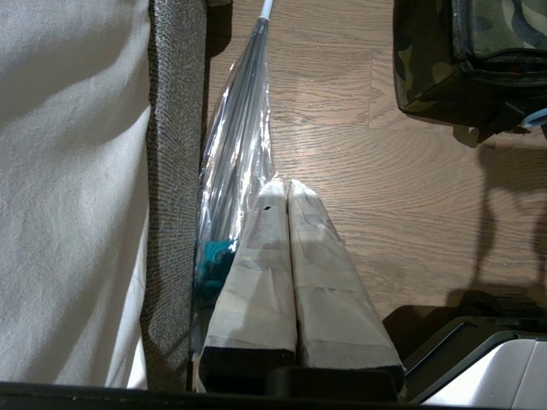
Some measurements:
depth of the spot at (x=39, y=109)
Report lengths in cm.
14.0 cm
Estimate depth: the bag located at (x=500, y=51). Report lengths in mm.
436 mm
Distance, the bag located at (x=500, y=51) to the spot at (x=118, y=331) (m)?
0.481 m
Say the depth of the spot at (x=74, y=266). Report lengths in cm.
16.3 cm
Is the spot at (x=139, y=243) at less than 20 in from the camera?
Yep
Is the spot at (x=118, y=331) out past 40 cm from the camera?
Nope
